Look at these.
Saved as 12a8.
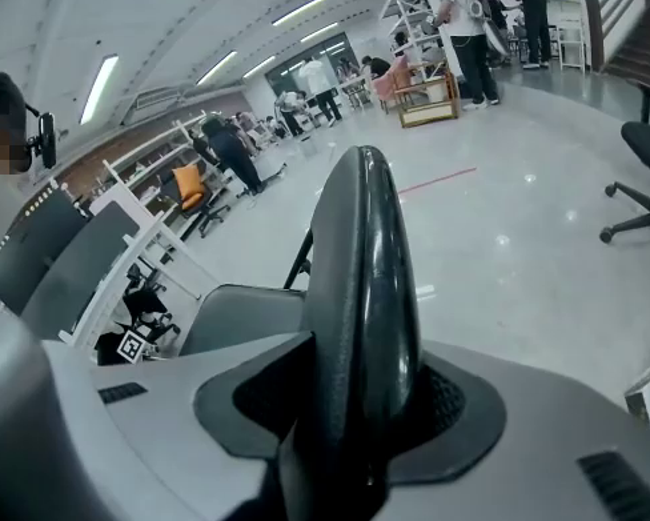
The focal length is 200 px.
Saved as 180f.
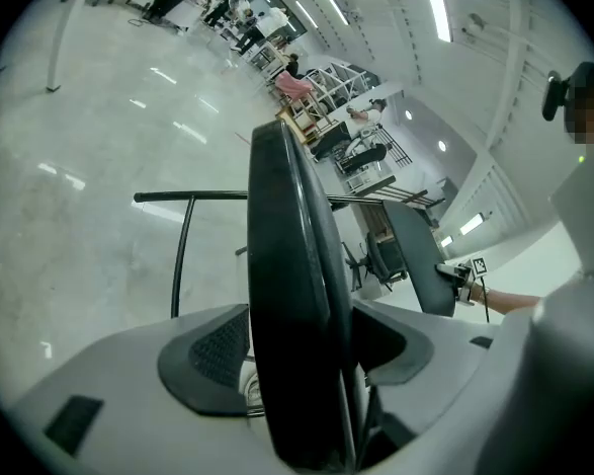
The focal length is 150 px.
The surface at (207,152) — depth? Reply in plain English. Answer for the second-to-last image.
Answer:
The range from the camera to the surface at (207,152) is 3.72 m.
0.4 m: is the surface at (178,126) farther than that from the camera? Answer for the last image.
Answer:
yes
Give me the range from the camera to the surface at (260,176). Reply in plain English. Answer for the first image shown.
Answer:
Seen from the camera, the surface at (260,176) lies at a depth of 2.98 m.
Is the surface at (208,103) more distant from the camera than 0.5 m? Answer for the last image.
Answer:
yes
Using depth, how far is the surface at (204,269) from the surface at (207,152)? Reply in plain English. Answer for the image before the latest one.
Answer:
Measured point to point, the surface at (204,269) and the surface at (207,152) are 3.76 m apart.
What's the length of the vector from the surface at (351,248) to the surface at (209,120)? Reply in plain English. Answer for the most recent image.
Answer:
Between the surface at (351,248) and the surface at (209,120), the distance is 2.12 m.
